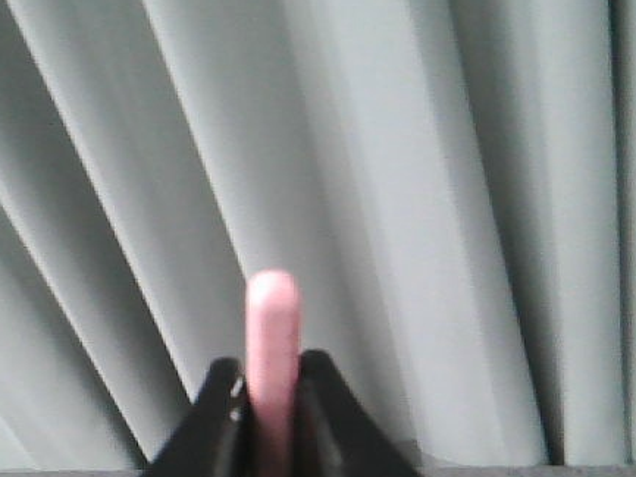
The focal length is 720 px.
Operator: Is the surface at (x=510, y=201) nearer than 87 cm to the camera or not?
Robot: yep
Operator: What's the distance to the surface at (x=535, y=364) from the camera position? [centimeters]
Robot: 53.5 cm
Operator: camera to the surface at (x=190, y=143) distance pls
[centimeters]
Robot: 50.1 cm
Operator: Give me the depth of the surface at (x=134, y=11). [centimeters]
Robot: 44.2 cm
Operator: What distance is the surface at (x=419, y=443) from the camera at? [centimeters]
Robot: 59.6 cm
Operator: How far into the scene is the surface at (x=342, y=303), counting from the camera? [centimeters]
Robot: 54.5 cm
